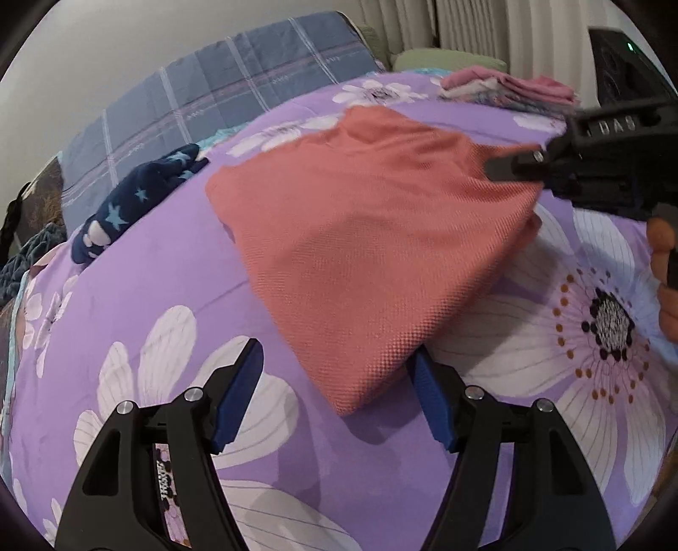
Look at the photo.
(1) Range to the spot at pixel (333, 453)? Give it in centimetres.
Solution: Around 10.1 centimetres.
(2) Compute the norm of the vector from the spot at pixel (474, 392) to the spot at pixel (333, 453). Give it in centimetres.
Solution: Around 7.1 centimetres.
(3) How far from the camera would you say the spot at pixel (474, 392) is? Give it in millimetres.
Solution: Around 72 millimetres.
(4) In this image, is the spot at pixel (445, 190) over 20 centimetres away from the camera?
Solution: No.
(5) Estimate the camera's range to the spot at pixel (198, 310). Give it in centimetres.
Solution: Around 17.6 centimetres.
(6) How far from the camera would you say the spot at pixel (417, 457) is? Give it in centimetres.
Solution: Around 9.3 centimetres.
